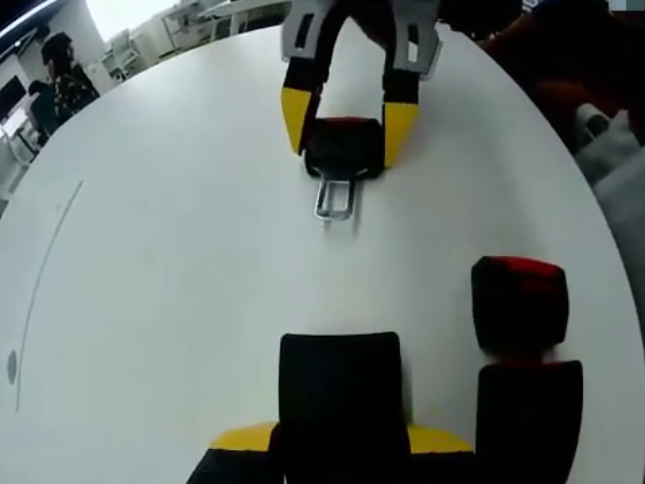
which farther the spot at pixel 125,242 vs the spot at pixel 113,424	The spot at pixel 125,242
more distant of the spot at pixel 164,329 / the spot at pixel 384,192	The spot at pixel 384,192
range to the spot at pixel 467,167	18.4 cm
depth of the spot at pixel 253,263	16.3 cm
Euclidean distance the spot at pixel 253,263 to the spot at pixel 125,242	12.3 cm
